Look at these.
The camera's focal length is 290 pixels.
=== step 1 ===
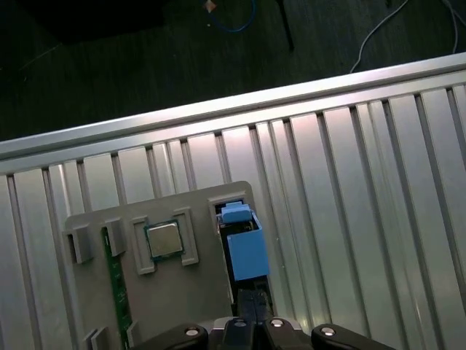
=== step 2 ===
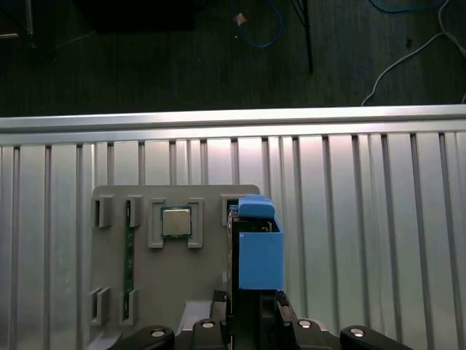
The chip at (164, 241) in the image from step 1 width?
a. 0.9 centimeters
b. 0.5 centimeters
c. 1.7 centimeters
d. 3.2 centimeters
d
